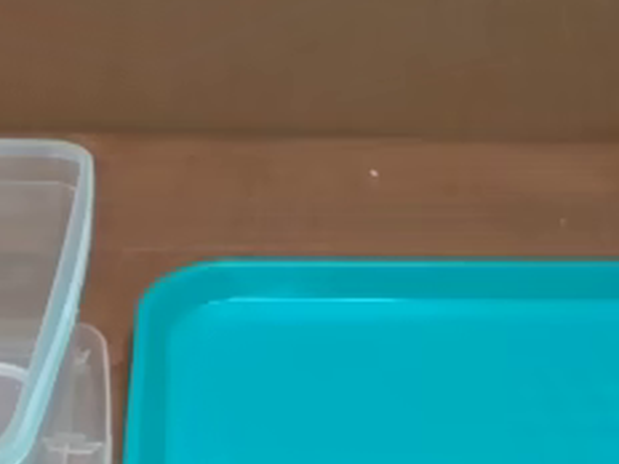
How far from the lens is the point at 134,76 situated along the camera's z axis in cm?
59.6

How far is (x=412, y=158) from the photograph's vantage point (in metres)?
0.604

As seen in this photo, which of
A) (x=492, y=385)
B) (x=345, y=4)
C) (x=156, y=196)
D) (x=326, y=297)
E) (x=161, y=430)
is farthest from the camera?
(x=345, y=4)

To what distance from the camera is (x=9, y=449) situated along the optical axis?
0.616ft

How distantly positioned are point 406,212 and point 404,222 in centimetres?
1.3

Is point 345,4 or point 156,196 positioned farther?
point 345,4

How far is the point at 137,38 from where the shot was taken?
22.97 inches

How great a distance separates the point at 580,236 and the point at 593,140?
0.155 meters

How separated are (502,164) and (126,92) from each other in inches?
10.28

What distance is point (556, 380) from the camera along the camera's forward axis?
0.401m

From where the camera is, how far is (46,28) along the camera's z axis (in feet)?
1.875

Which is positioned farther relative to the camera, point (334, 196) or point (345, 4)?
point (345, 4)

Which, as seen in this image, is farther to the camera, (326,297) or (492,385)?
(326,297)

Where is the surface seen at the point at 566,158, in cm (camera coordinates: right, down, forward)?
(17.2, -4.9, 62.8)

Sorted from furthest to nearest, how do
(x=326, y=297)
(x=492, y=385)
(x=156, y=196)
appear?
(x=156, y=196) → (x=326, y=297) → (x=492, y=385)

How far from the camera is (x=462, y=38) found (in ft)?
2.006

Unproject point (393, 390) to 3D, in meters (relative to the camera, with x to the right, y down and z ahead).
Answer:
(0.035, 0.069, 0.383)

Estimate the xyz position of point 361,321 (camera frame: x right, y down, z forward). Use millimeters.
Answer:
(23, 43, 427)

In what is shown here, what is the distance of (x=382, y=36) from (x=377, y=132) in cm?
7.0

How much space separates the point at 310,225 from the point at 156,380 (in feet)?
0.572

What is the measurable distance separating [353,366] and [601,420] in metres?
0.103

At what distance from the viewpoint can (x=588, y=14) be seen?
0.615 m

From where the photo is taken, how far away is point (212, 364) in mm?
387
